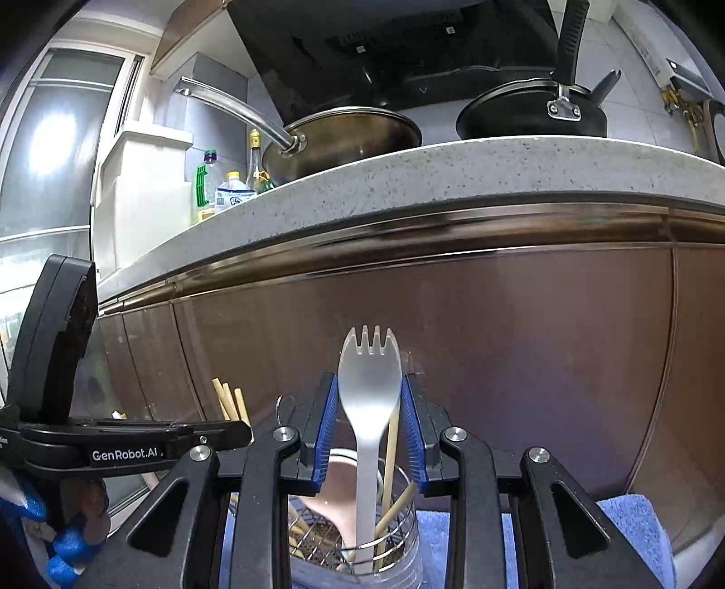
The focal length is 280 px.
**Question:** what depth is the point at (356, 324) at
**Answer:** 22.5 centimetres

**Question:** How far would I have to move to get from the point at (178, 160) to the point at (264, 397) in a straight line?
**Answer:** 65.3 centimetres

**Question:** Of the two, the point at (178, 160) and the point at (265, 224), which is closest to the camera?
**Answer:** the point at (265, 224)

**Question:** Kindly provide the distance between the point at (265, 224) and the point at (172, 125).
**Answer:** 85.1 centimetres

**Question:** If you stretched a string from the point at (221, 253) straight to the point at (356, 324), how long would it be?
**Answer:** 16.0 centimetres

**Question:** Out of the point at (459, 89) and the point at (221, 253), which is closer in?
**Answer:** the point at (221, 253)

